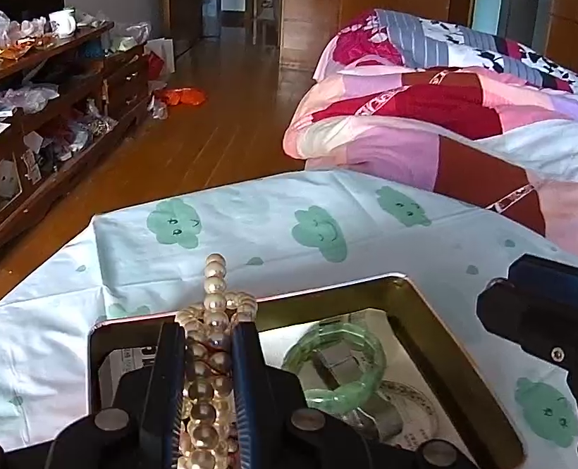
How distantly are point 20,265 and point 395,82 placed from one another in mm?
1121

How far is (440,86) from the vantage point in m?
0.85

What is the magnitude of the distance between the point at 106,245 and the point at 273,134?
5.985 ft

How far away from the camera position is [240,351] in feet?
0.34

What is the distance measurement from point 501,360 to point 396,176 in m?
0.38

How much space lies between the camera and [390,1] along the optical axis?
2624 millimetres

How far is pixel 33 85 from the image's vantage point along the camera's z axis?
124.3cm

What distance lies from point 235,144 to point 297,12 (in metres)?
1.49

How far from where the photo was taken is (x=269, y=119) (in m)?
2.21

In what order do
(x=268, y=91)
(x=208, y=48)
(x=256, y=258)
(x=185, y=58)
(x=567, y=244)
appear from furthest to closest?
1. (x=208, y=48)
2. (x=185, y=58)
3. (x=268, y=91)
4. (x=567, y=244)
5. (x=256, y=258)

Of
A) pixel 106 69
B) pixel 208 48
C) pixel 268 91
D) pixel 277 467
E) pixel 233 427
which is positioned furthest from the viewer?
pixel 208 48

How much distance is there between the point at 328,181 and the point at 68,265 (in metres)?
0.25

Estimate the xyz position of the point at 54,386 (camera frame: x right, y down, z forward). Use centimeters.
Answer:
(-13.1, 9.0, 21.2)

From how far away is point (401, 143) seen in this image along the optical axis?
63.6 centimetres

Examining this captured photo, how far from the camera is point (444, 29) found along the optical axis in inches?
62.84

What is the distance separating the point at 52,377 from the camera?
0.22 meters

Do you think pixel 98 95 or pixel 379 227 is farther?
pixel 98 95

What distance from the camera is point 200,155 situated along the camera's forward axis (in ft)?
5.87

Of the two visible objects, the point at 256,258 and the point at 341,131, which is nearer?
the point at 256,258

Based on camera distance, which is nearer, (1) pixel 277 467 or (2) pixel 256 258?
(1) pixel 277 467

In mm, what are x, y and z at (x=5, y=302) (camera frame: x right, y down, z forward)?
(-195, 50, 253)

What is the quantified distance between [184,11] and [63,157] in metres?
2.27

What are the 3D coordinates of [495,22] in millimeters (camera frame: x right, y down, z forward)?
(1900, -1789, 3164)
